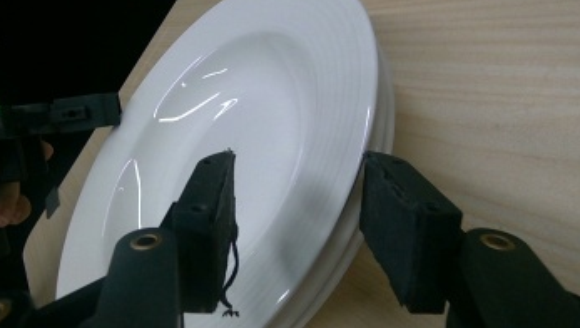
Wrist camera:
Q: What's the range from the camera to pixel (111, 111)? Use a full sentence.
A: The distance from the camera to pixel (111, 111) is 24.8 cm.
Q: Quick one: depth of pixel (428, 183)? Use a full sentence.
A: From where the picture was taken, pixel (428, 183) is about 8.2 cm away.
Q: Do you think pixel (325, 312) or pixel (249, 4) is closer to the camera? Use a full sentence.
A: Between pixel (325, 312) and pixel (249, 4), the one that comes first in depth is pixel (325, 312).
